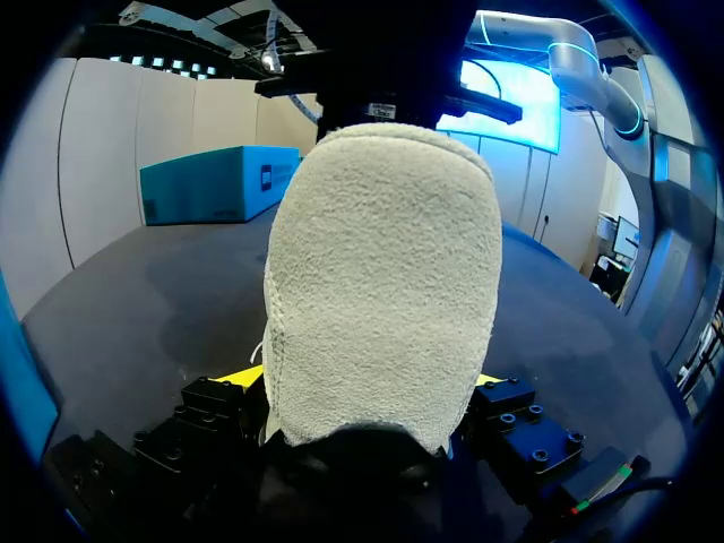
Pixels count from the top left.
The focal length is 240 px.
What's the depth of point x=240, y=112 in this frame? About 1.897 m from the camera.
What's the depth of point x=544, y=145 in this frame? About 1.031 m from the camera.
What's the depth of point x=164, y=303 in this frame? About 0.171 m from the camera.
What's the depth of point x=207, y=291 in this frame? About 0.198 m from the camera.
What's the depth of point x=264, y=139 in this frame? About 2.170 m from the camera.
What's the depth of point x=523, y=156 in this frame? About 1.318 m from the camera.
